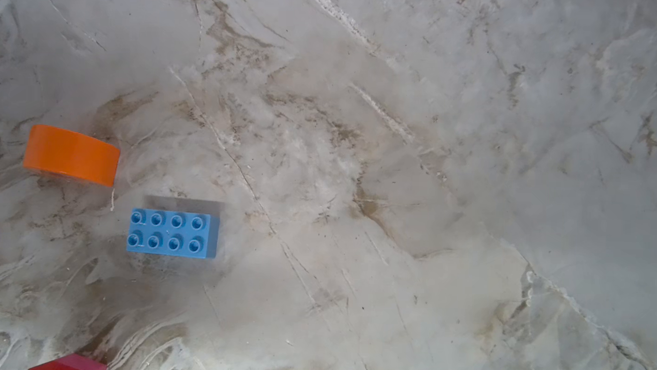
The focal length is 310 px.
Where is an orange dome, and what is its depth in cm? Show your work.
Location: (70, 156)
Edge pixels: (67, 175), (77, 132)
Size in the image = √((77 - 67)² + (175 - 132)²) = 44 px
True size ≈ 3.2 cm
Depth = focal length · true size / size in the image = 310 · 3.2 / 44 = 22.5 cm
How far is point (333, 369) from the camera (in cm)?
24.3
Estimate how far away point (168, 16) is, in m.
0.28
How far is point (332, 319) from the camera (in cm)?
24.7
